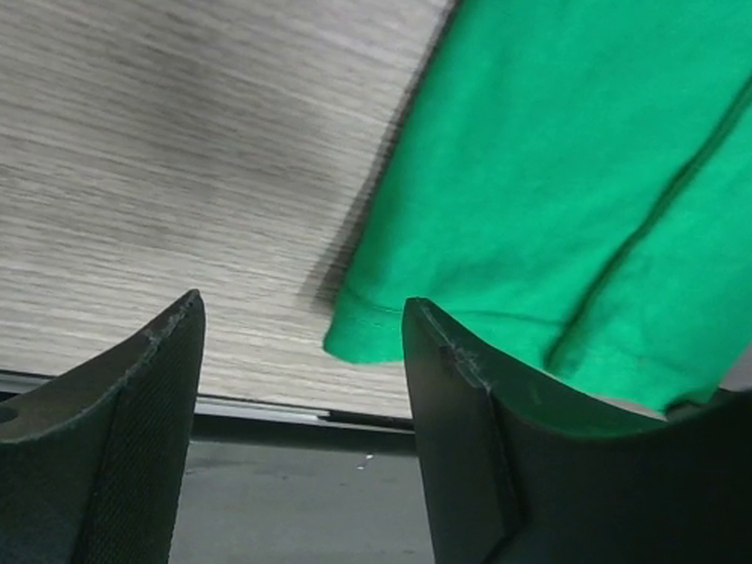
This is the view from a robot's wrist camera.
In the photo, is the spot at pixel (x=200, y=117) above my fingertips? Yes.
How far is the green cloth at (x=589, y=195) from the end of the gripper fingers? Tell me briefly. About 104 millimeters straight-line.
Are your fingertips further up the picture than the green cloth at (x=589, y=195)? No.
